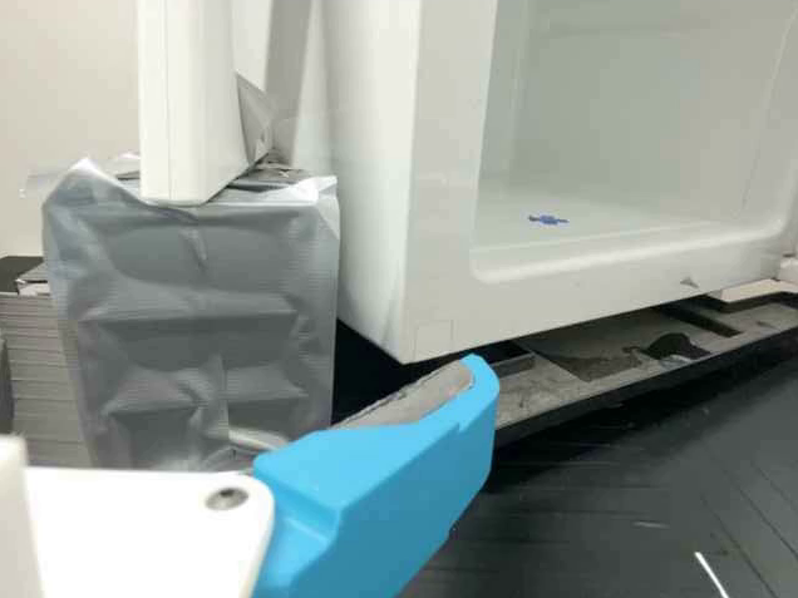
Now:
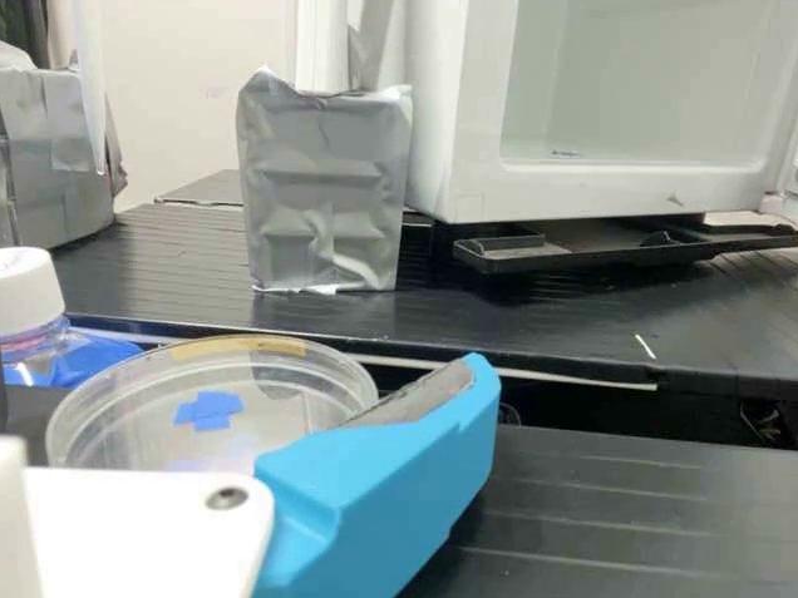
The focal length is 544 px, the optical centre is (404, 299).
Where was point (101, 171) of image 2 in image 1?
out of view
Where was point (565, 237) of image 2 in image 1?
[562, 344]
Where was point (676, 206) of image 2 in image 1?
[692, 288]
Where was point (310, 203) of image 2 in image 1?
[185, 360]
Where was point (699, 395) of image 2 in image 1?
out of view
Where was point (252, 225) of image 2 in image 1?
[90, 402]
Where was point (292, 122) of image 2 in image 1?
[143, 244]
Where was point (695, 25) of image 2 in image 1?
[688, 51]
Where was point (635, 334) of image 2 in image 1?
[697, 551]
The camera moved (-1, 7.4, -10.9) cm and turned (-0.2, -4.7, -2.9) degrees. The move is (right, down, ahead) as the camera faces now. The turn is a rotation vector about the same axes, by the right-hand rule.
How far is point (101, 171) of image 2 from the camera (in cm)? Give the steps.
In image 1: out of view, so can't triangulate
Estimated depth ≈ 31.4 cm
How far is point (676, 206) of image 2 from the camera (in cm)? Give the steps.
In image 1: (692, 288)
Lens distortion: small
With the camera's turn undone = (692, 288) rotated by (0.2, 4.7, 2.9) degrees = (752, 302)
Disparity in y = 302 - 206 = 96 px
Pixels from centre = 302 - 299 = 3 px
Depth = (focal length × move down - pixels from centre × move ahead) / disparity = (544 × 7.4 - 3 × (-10.9)) / 96 = (4025.6 - (-32.7)) / 96 = 4058.3 / 96 = 42.3 cm
